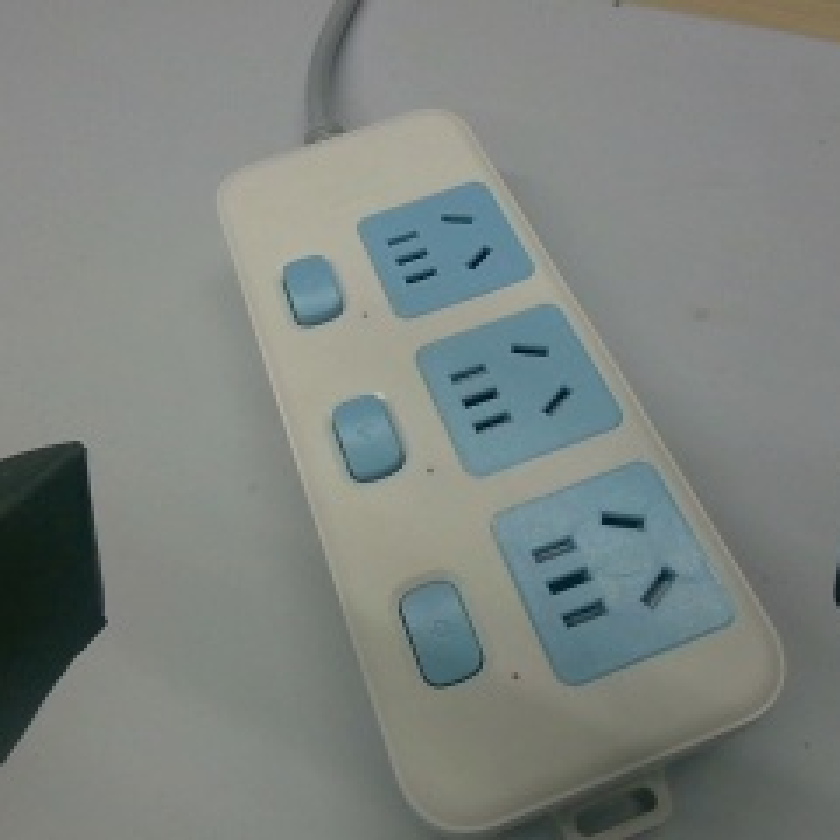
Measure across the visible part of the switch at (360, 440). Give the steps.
Actual span ≈ 1.1 cm
Opposite edges: (339, 448), (392, 430)
Span in pixels = √((392 − 339)² + (448 − 430)²) = 56 px
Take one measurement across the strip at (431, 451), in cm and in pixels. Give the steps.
Actual span ≈ 7.2 cm
Opposite edges: (315, 520), (608, 348)
Span in pixels = √((608 − 315)² + (520 − 348)²) = 340 px
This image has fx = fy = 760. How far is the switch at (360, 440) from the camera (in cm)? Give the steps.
Depth = focal length × actual span / span in pixels = 760 × 1.1 / 56 = 14.9 cm
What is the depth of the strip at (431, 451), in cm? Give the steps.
Depth = focal length × actual span / span in pixels = 760 × 7.2 / 340 = 16.1 cm
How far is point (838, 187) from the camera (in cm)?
21.7
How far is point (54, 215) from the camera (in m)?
0.246
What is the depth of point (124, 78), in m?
0.280
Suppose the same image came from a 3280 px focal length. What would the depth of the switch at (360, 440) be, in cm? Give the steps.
Depth = focal length × actual span / span in pixels = 3280 × 1.1 / 56 = 64.4 cm
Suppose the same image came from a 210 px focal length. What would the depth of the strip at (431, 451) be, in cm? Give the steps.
Depth = focal length × actual span / span in pixels = 210 × 7.2 / 340 = 4.4 cm
